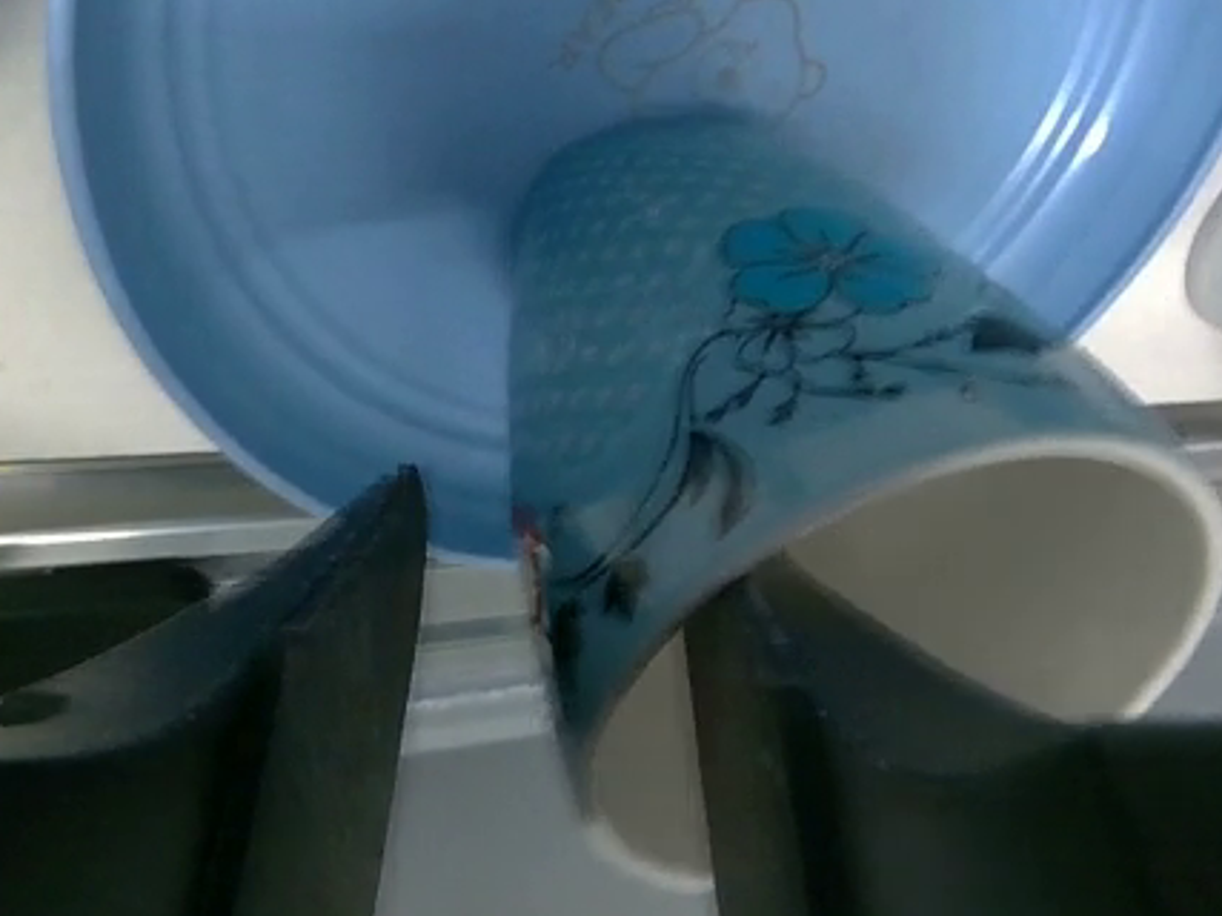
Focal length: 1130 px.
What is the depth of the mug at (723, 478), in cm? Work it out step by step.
Actual span ~ 7.0 cm
Edges: (525, 557), (1066, 344)
Apparent span = sqrt((1066 - 525)**2 + (557 - 344)**2) = 581 px
Distance = focal length * actual span / apparent span = 1130 * 7.0 / 581 = 13.6 cm
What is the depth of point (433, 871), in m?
0.341
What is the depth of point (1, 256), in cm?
17.8
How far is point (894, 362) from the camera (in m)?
0.126
